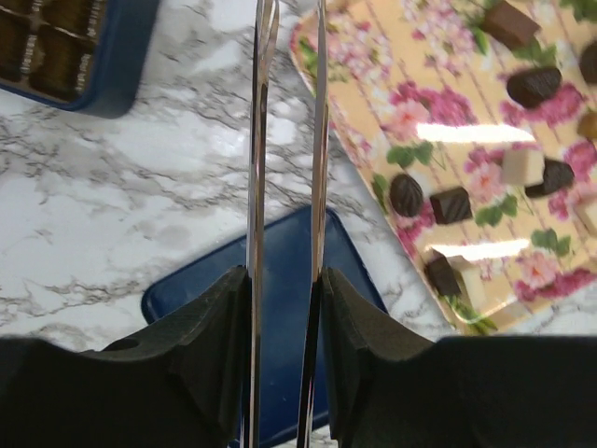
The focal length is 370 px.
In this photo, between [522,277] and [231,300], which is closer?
[231,300]

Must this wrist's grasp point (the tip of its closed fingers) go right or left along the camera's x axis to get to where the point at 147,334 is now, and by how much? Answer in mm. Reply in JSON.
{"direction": "left", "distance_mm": 27}

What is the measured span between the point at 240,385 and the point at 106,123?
0.254 meters

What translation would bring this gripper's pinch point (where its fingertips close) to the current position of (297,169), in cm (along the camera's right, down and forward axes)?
(0.3, -6.7, 14.9)

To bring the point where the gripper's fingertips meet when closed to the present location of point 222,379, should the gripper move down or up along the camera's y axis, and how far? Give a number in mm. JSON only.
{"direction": "down", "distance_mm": 22}

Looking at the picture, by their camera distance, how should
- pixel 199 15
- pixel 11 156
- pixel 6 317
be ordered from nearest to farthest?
pixel 199 15 < pixel 11 156 < pixel 6 317

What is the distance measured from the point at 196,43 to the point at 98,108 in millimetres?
89

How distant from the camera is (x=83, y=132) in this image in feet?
0.962

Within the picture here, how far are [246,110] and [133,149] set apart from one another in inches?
3.85

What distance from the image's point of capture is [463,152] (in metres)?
0.289

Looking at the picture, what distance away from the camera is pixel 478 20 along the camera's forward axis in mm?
271

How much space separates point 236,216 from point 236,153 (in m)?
0.051

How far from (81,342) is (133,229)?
0.392 ft

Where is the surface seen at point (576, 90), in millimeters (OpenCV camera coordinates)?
(213, -107, 279)

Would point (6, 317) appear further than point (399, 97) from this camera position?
Yes

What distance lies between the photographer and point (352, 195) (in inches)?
11.86

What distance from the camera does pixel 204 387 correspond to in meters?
0.082

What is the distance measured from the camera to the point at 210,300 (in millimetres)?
104

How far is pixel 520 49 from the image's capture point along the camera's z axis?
0.274 metres

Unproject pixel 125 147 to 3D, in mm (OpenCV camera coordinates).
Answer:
(-143, -66, 295)

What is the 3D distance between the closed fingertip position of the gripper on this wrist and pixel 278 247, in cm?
16.0

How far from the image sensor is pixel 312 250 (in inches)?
12.13

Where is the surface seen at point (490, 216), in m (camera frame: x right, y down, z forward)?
(0.155, -0.010, 0.298)

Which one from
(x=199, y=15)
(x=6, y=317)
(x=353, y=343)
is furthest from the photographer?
(x=6, y=317)

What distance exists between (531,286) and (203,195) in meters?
0.289

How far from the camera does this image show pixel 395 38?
27.4 cm

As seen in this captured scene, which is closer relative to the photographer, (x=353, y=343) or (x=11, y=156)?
(x=353, y=343)
